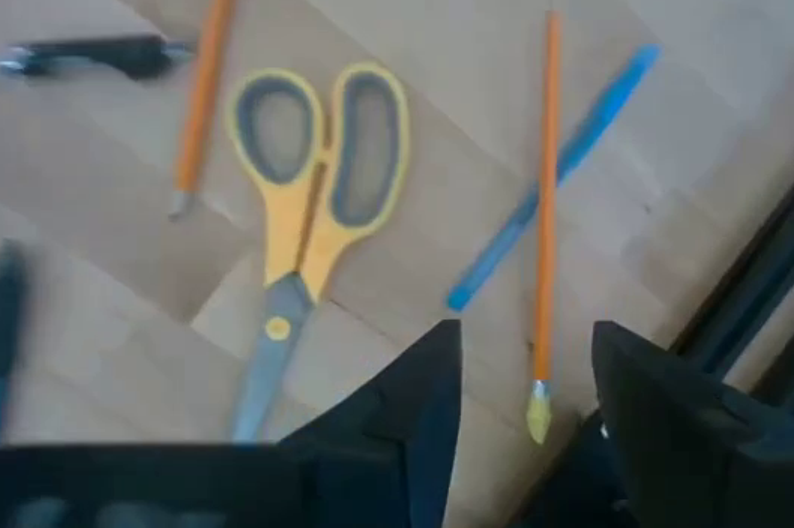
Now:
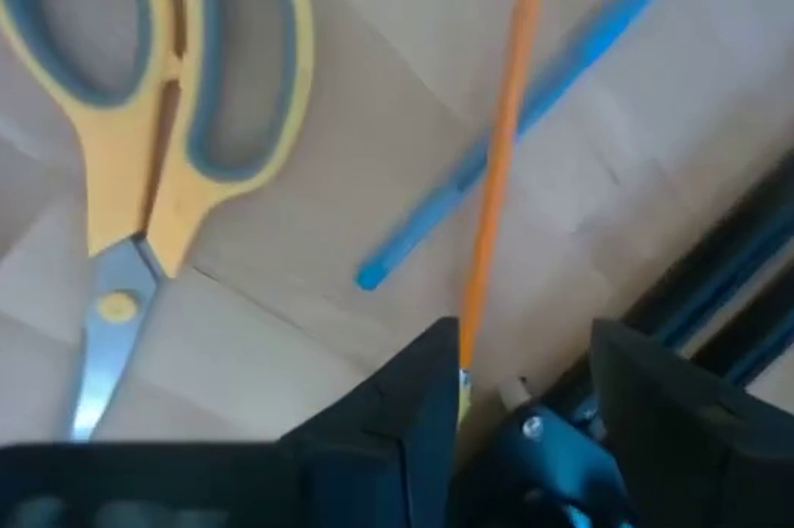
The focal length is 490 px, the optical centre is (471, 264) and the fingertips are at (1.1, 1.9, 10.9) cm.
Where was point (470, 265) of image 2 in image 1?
[536, 287]
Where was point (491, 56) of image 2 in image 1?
[531, 127]
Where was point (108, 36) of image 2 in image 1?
[286, 141]
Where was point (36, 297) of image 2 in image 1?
[227, 323]
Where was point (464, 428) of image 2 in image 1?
[549, 436]
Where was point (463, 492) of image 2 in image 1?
[547, 500]
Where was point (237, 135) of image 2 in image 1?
[361, 195]
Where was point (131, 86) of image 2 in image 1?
[298, 168]
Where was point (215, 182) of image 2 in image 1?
[346, 228]
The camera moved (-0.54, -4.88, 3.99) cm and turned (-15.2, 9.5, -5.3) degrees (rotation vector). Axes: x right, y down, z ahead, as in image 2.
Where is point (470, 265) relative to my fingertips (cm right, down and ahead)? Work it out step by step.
In image 1: (536, 287)
Lens distortion: small
Without the rotation = (536, 287) rotated by (15.2, -9.5, 5.3) degrees = (458, 158)
Parallax in y = 158 - 265 = -107 px
Pixels from centre = 158 - 264 = -106 px
Depth = (focal length * move down - pixels from centre * move ahead) / parallax = (490 * (-4.88) - (-106) * 3.99) / (-107) = (-2391.2 - (-422.94)) / (-107) = -1968.26 / (-107) = 18.4 cm
Right of the camera = (x - centre x) * depth / focal length = (470 - 471) * 18.4 / 490 = 0.0 cm
Down from the camera = (y - centre y) * depth / focal length = (265 - 264) * 18.4 / 490 = 0.0 cm
Offset = (right, down, depth) - fingertips = (0.0, 0.0, 18.4) - (1.1, 1.9, 10.9) = (-1.1, -1.9, 7.5) cm
If I closed now, would that point be between the fingertips? no
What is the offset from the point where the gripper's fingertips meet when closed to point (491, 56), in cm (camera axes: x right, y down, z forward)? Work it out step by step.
In image 1: (531, 127)
Lens distortion: small
Without the rotation = (531, 127) rotated by (15.2, -9.5, 5.3) degrees = (472, -23)
Parallax in y = -23 - 56 = -79 px
Pixels from centre = -23 - 264 = -287 px
Depth = (focal length * move down - pixels from centre * move ahead) / parallax = (490 * (-4.88) - (-287) * 3.99) / (-79) = (-2391.2 - (-1145.13)) / (-79) = -1246.07 / (-79) = 15.8 cm
Right of the camera = (x - centre x) * depth / focal length = (491 - 471) * 15.8 / 490 = 0.6 cm
Down from the camera = (y - centre y) * depth / focal length = (56 - 264) * 15.8 / 490 = -6.7 cm
Offset = (right, down, depth) - fingertips = (0.6, -6.7, 15.8) - (1.1, 1.9, 10.9) = (-0.5, -8.6, 4.9) cm
If I closed now, would that point be between the fingertips? no
